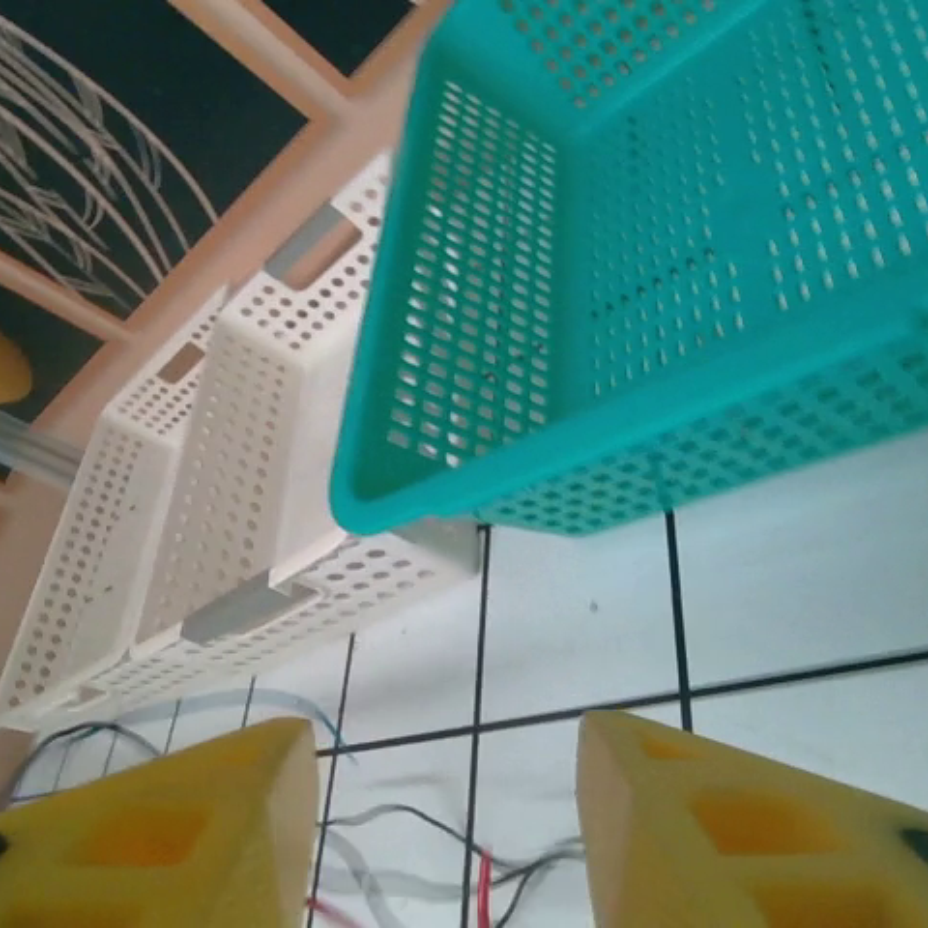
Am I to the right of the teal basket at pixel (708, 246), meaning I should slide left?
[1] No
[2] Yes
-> 1
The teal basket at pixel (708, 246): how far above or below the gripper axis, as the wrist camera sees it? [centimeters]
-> Up 1.0 cm
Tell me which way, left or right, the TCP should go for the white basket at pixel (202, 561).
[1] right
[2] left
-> 2
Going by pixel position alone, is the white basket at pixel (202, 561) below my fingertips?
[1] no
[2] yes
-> 1
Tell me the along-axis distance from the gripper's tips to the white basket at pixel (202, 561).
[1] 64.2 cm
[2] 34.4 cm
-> 2
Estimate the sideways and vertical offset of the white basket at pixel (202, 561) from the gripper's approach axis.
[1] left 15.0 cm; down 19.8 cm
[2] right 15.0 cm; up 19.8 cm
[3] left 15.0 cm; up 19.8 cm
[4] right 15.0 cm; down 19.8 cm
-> 1
